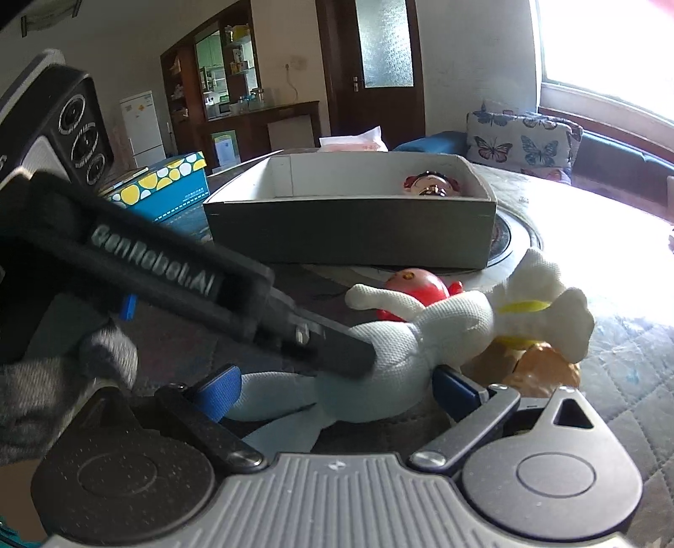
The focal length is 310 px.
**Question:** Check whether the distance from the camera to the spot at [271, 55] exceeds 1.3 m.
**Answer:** yes

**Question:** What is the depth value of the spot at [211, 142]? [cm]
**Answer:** Close to 340.6 cm.

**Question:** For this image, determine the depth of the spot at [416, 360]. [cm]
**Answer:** About 12.7 cm from the camera.

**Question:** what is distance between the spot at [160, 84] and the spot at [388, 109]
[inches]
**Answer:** Roughly 142.4 in.

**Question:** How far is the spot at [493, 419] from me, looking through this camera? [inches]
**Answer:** That's 2.8 in.

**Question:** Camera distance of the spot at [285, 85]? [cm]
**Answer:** I'd estimate 237.2 cm.

